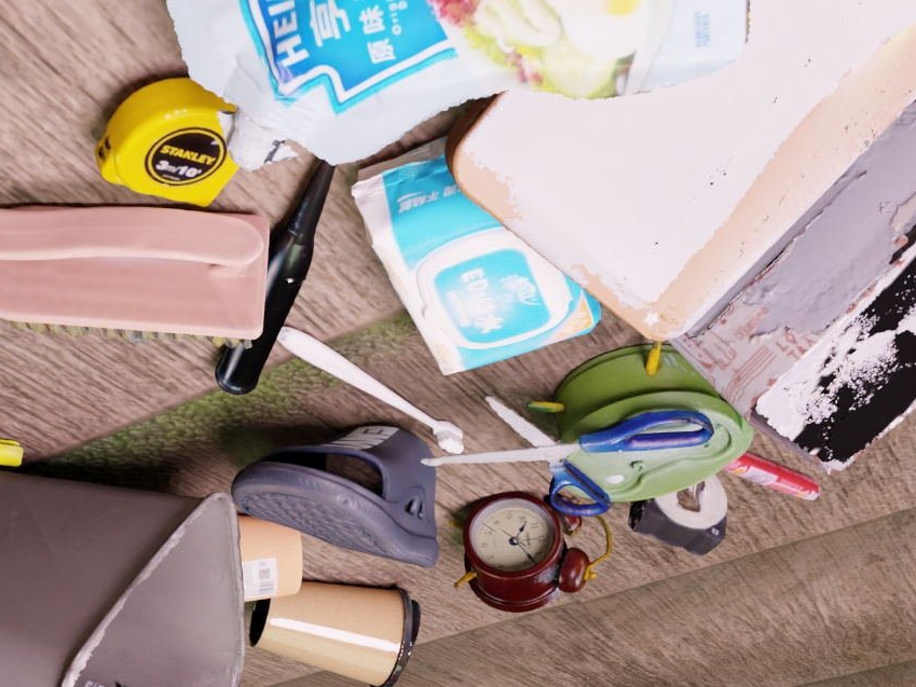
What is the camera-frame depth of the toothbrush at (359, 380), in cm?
62.0
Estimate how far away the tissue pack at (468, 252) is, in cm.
48.1
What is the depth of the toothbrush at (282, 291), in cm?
50.2
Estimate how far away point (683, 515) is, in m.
0.71
